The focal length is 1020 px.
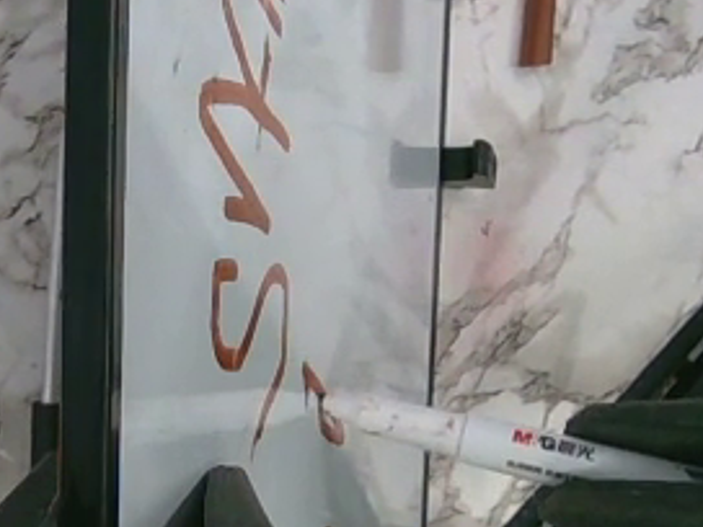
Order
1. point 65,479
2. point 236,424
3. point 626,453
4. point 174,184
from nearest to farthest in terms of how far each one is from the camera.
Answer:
point 65,479, point 174,184, point 236,424, point 626,453

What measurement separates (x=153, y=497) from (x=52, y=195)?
23.1cm

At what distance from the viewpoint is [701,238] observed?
1.659ft

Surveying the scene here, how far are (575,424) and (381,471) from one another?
3.89 inches

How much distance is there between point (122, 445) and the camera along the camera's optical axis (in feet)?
0.35

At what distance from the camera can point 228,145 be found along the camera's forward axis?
148 millimetres

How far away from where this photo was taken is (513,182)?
0.44m

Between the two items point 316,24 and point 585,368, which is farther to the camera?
point 585,368

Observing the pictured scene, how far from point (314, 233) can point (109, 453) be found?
0.330 ft

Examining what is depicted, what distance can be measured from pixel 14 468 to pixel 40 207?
88 mm

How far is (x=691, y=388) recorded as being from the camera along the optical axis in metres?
0.50

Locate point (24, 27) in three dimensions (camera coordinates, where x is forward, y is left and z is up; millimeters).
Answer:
(327, 107, 78)

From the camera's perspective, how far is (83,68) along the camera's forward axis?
10.8 centimetres

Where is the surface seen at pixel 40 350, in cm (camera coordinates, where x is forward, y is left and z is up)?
(32.8, 10.4, -2.9)

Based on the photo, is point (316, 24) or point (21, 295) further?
point (21, 295)

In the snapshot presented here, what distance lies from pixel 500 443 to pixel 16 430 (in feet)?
0.61

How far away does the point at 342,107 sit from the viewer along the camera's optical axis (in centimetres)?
22.3

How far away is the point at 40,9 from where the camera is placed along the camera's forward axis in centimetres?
33.0

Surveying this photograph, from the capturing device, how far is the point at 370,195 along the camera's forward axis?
10.29 inches

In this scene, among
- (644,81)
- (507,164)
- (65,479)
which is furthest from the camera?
(644,81)

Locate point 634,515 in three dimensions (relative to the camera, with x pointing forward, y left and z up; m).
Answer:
(0.191, -0.051, -0.046)

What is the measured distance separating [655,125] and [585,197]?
52mm

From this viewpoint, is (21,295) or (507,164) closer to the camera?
(21,295)
